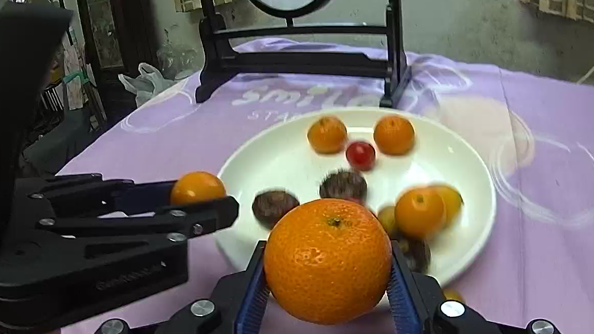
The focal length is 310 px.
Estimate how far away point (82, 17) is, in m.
1.25
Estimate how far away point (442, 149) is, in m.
0.32
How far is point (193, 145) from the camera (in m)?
0.41
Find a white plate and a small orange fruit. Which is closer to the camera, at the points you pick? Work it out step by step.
White plate: at (277, 159), depth ≈ 34.7 cm
Small orange fruit: at (328, 255), depth ≈ 9.5 cm
Compare the depths: 9.5 < 34.7
Answer: small orange fruit
